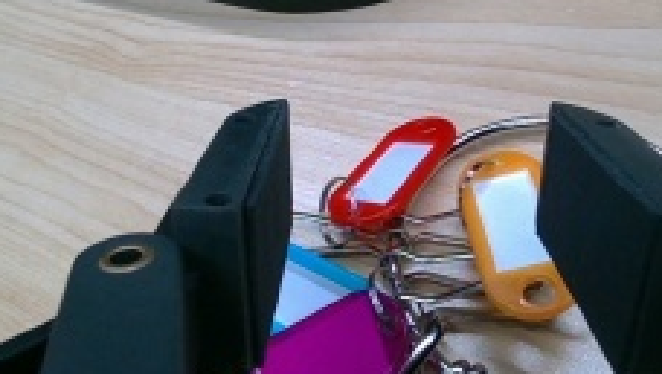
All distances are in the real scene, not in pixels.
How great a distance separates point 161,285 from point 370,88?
0.468ft

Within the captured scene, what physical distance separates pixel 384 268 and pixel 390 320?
0.059 ft

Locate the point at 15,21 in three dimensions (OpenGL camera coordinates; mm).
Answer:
(-127, 67, -257)

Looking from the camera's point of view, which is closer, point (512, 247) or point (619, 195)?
point (619, 195)

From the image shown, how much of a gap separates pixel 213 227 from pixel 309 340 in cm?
7.3

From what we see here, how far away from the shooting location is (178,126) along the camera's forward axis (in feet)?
0.67

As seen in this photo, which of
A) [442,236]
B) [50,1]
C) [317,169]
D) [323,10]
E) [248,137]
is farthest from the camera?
[50,1]

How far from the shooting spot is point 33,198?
0.20 m

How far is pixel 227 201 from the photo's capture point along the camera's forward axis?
0.08m

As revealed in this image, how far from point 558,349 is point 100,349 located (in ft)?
0.36

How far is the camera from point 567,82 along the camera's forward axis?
0.616 feet

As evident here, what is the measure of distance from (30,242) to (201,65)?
0.08 m

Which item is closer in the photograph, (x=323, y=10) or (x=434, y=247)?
(x=434, y=247)

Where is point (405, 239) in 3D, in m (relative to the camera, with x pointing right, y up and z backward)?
(0.019, -0.013, -0.159)

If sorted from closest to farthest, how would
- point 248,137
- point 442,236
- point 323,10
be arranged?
point 248,137
point 442,236
point 323,10

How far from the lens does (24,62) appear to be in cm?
23.9

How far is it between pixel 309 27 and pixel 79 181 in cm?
9.2

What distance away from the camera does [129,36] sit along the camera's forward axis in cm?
23.8

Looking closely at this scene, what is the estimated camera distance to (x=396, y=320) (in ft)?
0.44

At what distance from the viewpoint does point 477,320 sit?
0.15 meters

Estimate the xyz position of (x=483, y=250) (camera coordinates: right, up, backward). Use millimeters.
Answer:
(34, -14, -141)

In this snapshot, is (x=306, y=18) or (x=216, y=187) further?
(x=306, y=18)

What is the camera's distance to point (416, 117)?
18.9 cm
